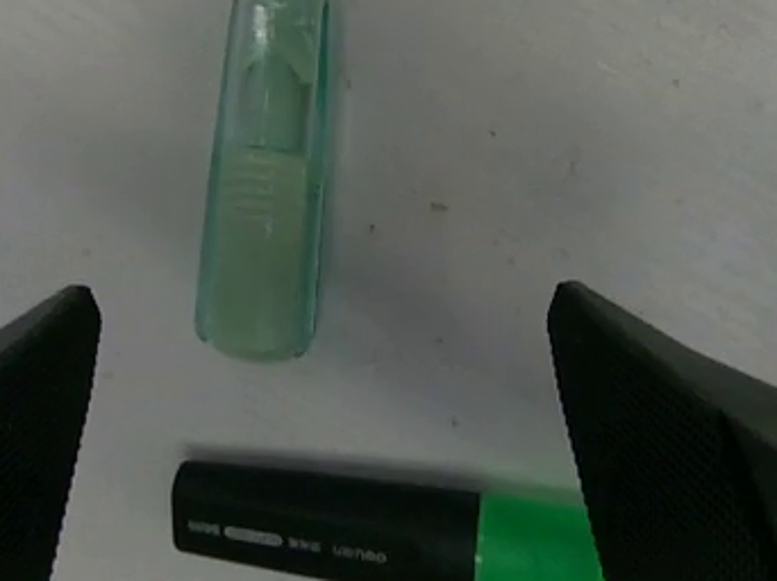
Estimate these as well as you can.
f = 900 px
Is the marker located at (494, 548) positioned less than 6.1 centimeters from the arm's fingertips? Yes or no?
No
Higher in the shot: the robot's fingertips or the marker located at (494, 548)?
The robot's fingertips
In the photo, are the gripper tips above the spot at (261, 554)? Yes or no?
Yes
